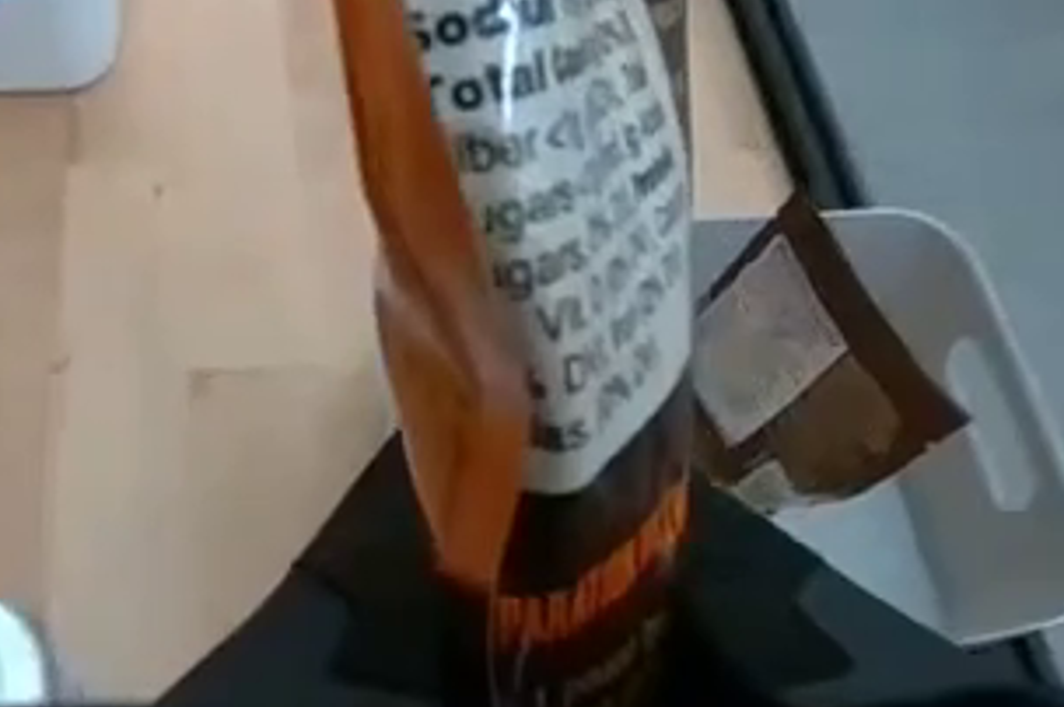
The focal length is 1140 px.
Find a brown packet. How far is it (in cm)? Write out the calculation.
Location: (827, 411)
Endpoints: (717, 281), (867, 489)
Size in the image = √((867 - 717)² + (489 - 281)²) = 256 px
Real size ≈ 7.8 cm
Distance = focal length · real size / size in the image = 1140 · 7.8 / 256 = 34.7 cm
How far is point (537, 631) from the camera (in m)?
0.07
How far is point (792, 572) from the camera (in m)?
0.07
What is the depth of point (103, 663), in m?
0.36
